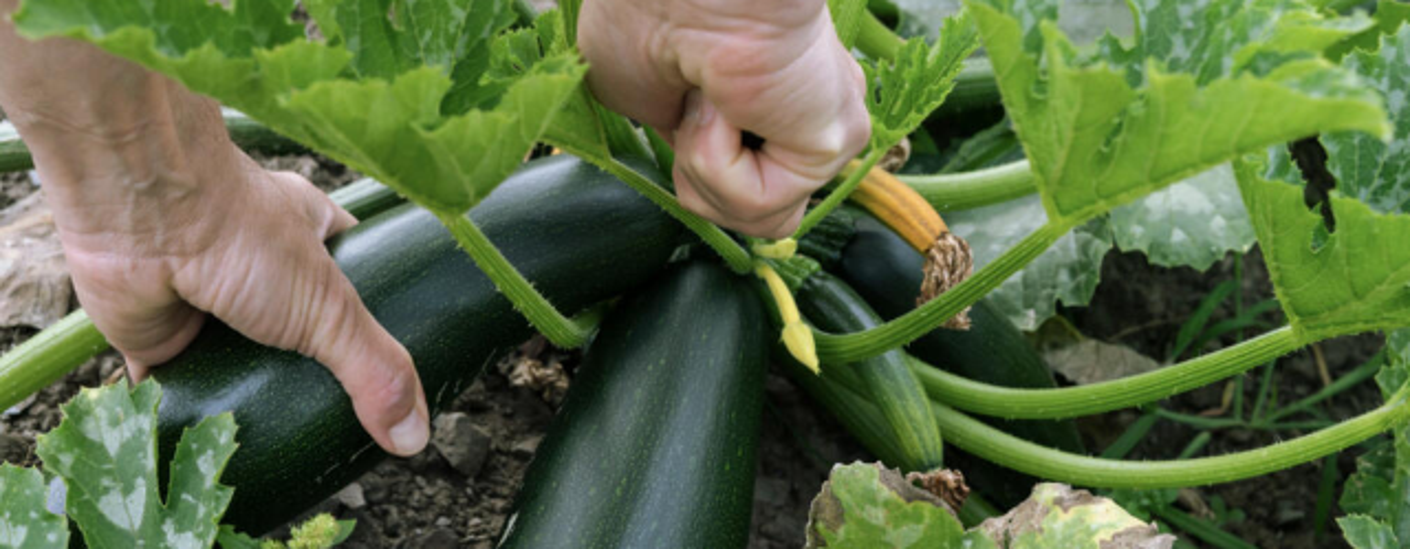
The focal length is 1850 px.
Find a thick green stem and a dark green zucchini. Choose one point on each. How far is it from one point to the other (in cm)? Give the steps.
Thick green stem: pixel (1107, 389), depth ≈ 81.5 cm
Dark green zucchini: pixel (424, 316), depth ≈ 82.3 cm
Offset in the image plane ≈ 30.3 cm
Depth offset = 82.3 - 81.5 = 0.8 cm
Total distance = √(offset in the image plane² + depth offset²) = √(30.3² + 0.8²) = 30.3 cm
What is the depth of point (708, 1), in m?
0.632
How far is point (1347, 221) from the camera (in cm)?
70.4
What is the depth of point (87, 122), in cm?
69.2
